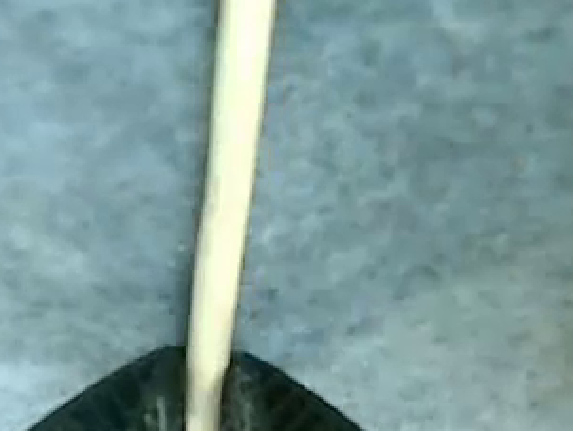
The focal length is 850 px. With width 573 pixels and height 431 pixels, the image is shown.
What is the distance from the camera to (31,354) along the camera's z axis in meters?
0.120

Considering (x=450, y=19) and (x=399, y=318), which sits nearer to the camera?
(x=450, y=19)

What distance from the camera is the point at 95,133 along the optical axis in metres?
0.102

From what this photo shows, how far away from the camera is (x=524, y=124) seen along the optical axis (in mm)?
100

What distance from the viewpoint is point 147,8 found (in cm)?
9.4

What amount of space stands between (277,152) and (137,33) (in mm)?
22

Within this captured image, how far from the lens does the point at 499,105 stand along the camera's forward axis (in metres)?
0.099

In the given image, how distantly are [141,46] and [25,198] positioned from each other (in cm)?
2.6

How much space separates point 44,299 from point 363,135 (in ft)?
0.160

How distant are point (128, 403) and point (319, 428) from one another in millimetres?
24

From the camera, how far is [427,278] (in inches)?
4.36

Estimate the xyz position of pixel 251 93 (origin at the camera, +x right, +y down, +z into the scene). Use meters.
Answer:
(-0.004, -0.014, 0.096)

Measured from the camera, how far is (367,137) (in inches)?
3.99

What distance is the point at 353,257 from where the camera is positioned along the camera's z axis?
4.31 inches

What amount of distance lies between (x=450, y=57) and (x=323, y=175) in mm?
20

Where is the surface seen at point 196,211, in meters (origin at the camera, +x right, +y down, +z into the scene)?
(-0.011, 0.000, 0.107)

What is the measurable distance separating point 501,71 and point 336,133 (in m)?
0.020

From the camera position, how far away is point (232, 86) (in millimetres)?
96

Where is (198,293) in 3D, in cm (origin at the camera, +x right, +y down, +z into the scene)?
(-1.2, 1.0, 11.1)
